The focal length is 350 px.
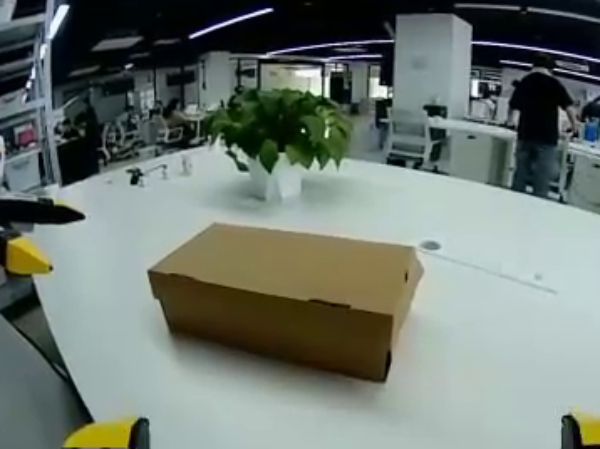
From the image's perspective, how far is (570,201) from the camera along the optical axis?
7.795 ft

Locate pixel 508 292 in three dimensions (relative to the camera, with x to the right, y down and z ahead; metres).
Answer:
(0.317, 0.099, 0.465)

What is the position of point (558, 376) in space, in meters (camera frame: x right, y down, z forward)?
(0.292, 0.168, 0.295)

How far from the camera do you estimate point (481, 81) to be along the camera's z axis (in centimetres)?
534.9

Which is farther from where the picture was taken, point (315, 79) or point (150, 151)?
point (315, 79)

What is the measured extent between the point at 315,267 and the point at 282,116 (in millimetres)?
532

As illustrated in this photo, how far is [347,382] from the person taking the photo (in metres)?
0.34

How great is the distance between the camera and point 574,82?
454.8cm

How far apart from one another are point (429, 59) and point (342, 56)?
5.286 ft

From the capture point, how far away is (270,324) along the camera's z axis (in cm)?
35.9

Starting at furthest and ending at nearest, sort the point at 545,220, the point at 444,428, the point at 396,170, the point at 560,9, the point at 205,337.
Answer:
the point at 560,9 → the point at 396,170 → the point at 545,220 → the point at 205,337 → the point at 444,428

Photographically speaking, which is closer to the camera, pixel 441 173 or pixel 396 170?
pixel 396 170

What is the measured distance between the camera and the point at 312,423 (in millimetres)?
293

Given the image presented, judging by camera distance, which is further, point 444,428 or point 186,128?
point 186,128

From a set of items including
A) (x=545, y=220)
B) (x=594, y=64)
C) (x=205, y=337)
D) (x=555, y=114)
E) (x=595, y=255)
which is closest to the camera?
(x=205, y=337)

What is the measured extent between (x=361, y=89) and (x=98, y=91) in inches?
195.25

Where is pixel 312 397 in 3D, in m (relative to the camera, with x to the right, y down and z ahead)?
(0.009, 0.172, 0.323)

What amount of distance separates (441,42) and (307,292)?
592.6 cm

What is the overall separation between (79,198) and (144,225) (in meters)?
0.63

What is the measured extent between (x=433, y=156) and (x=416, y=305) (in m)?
3.22

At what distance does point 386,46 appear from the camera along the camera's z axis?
555.7 centimetres

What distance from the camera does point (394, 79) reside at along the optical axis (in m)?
5.55

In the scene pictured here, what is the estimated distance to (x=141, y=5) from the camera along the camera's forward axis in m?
4.26
